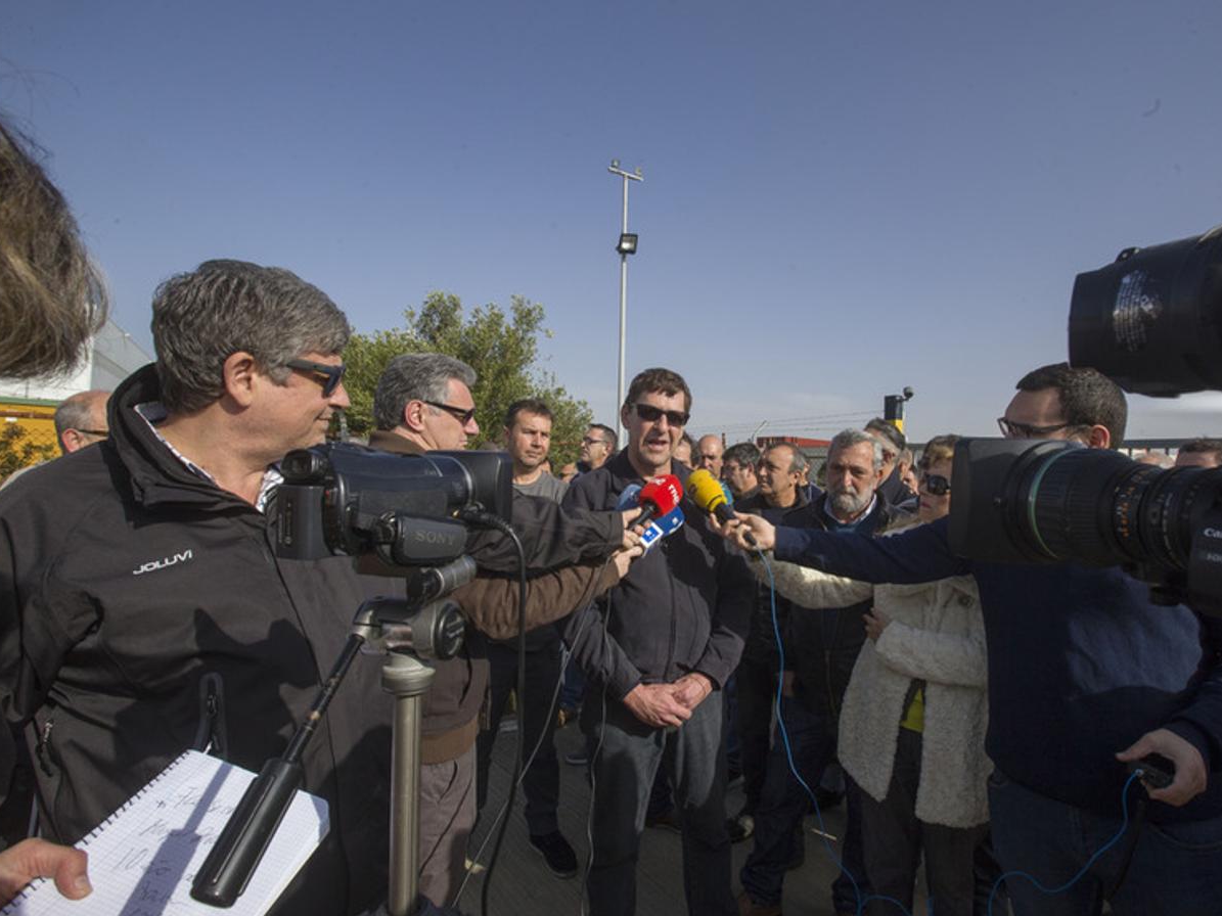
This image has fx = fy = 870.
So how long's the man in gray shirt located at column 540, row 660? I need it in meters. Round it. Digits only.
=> 1.82
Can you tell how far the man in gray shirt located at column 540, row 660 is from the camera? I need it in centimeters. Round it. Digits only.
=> 330
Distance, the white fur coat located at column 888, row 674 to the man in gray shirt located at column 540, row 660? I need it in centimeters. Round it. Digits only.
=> 148
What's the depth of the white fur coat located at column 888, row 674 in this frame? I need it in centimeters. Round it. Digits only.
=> 230
